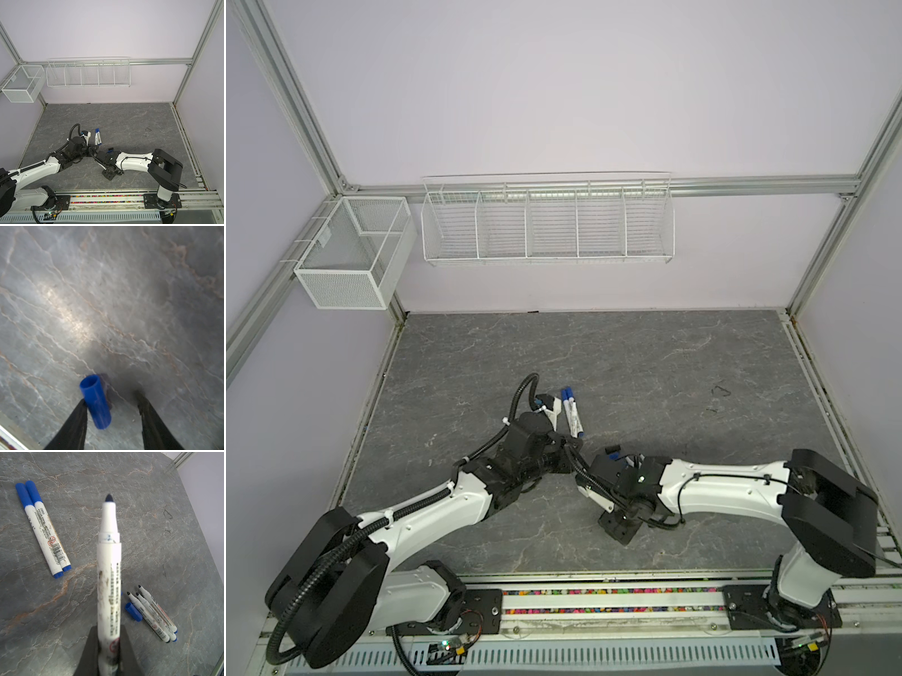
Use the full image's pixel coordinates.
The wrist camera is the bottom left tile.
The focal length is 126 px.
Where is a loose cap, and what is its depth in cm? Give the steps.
Position in the image: (134, 612)
Edge pixels: (126, 604), (140, 620)
Size in the image = √((140 - 126)² + (620 - 604)²) = 21 px
Real size ≈ 3.7 cm
Depth = focal length · real size / size in the image = 126 · 3.7 / 21 = 22.2 cm
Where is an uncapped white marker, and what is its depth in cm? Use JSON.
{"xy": [109, 568], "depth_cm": 6.2}
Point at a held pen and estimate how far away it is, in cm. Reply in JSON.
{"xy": [109, 587], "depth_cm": 6.3}
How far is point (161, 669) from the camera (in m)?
0.230
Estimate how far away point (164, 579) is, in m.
0.306
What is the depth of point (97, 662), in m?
0.059
